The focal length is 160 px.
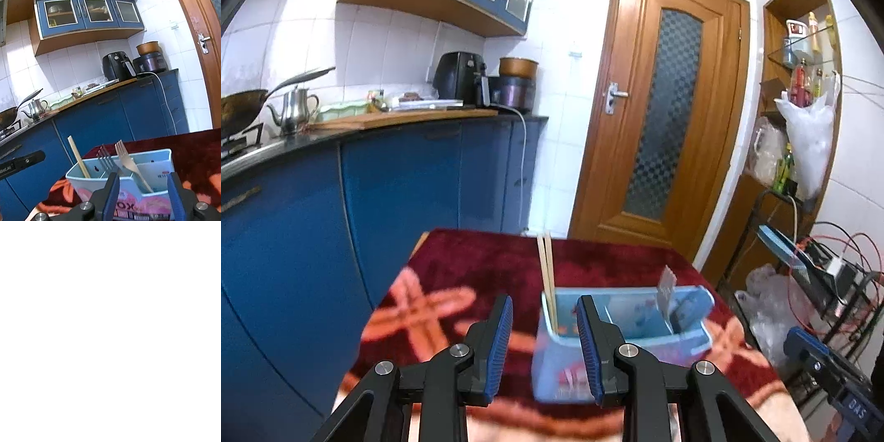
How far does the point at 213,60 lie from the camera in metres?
1.045

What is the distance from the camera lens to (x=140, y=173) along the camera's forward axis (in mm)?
240

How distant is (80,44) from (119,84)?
756mm

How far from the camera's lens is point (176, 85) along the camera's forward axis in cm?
144.7

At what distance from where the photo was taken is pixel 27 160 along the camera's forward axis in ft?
0.682

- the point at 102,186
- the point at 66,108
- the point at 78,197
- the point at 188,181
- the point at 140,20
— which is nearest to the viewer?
the point at 102,186

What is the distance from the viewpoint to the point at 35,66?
1.213m

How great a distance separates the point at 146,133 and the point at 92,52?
3.153 feet

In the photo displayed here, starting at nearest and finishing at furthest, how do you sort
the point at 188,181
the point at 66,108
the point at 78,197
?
1. the point at 188,181
2. the point at 78,197
3. the point at 66,108

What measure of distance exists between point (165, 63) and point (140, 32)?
497mm

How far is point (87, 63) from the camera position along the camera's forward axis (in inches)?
58.36

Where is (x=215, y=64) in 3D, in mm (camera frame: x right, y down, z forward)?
(829, -421, 1048)

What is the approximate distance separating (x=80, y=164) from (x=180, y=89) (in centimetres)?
144.6

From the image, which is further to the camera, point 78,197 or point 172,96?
point 172,96

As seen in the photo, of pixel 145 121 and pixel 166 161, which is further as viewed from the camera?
pixel 145 121

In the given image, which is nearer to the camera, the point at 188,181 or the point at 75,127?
the point at 188,181

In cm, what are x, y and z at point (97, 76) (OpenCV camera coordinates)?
(-13.7, -33.5, 153.2)

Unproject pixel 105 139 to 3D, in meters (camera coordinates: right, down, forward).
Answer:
(-0.031, 0.178, 0.965)

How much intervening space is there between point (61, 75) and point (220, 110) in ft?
4.716

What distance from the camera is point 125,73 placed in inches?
51.32

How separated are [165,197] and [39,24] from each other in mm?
1242

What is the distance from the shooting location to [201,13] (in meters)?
0.964

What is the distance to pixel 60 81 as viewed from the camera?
1332mm
